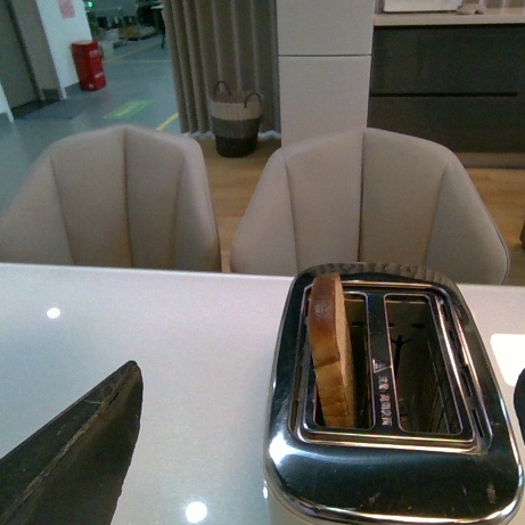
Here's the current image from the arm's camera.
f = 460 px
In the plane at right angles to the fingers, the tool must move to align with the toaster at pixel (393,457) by 5 centimeters right and 15 centimeters down.
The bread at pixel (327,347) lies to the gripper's right.
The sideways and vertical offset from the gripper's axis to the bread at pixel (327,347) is 2 centimeters right and 12 centimeters down.
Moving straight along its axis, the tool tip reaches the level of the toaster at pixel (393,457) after 10 centimeters.
